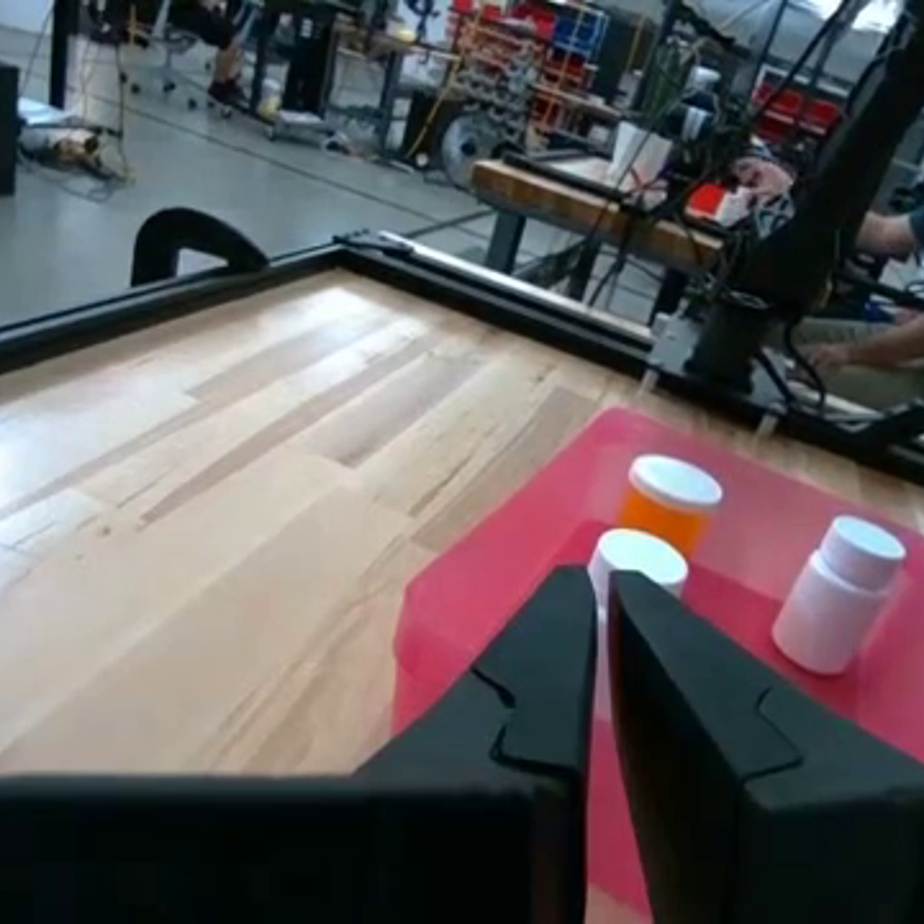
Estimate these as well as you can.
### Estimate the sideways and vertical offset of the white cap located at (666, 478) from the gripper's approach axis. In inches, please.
Right: 2.0 inches, down: 3.3 inches

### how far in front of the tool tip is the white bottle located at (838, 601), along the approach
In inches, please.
About 9.8 inches

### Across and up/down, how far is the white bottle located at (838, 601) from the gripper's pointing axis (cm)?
Right: 13.2 centimeters, down: 13.5 centimeters

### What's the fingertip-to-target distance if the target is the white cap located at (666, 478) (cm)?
About 29.0 centimeters

